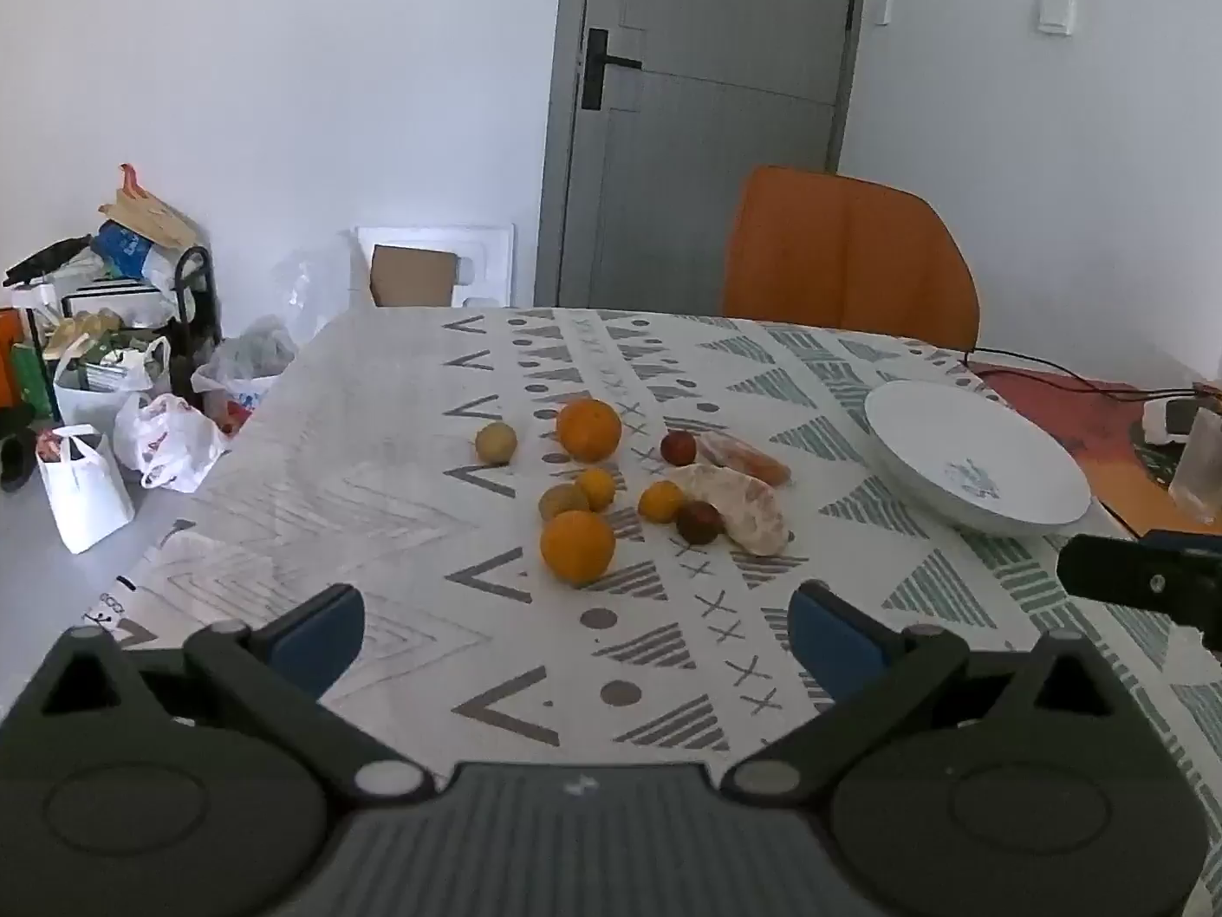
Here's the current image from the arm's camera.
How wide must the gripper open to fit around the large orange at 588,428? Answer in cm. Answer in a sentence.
A gripper closing on the large orange at 588,428 needs an opening of about 4.5 centimetres.

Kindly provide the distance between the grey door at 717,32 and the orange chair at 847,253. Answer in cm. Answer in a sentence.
The direct distance between the grey door at 717,32 and the orange chair at 847,253 works out to 102.2 centimetres.

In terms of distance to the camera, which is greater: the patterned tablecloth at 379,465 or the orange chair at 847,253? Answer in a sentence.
Of the patterned tablecloth at 379,465 and the orange chair at 847,253, the more distant from the viewpoint is the orange chair.

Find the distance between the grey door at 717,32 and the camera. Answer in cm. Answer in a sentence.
From the viewpoint of this photo, the grey door at 717,32 is 152.0 centimetres away.

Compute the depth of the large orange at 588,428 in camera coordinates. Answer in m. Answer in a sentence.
Looking through the camera, the large orange at 588,428 is about 0.413 metres away.

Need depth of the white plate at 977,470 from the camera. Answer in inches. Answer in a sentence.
In this image, the depth of the white plate at 977,470 is roughly 17.9 inches.

